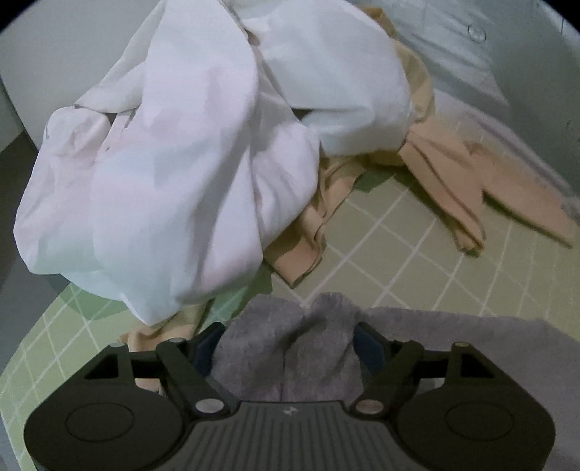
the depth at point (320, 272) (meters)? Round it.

0.20

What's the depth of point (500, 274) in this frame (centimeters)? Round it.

19

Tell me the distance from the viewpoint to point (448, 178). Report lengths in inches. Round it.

8

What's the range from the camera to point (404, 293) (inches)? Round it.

7

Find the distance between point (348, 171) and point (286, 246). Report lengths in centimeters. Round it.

10

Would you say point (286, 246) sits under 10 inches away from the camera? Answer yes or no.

Yes

